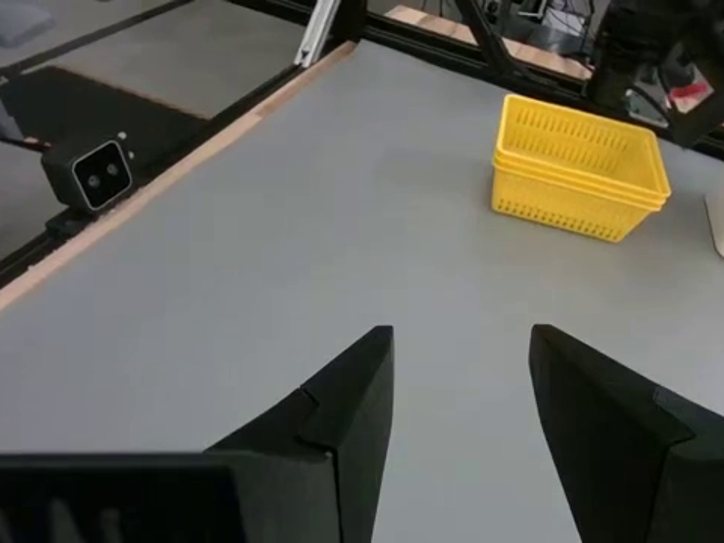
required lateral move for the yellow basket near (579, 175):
right
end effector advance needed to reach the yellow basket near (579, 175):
31.3cm
